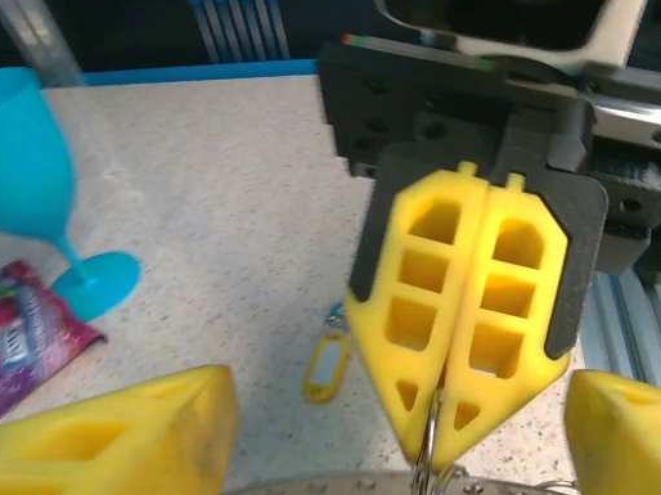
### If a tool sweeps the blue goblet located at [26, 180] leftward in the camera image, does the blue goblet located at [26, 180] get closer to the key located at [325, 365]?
no

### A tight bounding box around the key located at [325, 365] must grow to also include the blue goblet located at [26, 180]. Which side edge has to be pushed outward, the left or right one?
left

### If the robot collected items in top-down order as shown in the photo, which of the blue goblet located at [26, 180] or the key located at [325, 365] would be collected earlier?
the blue goblet

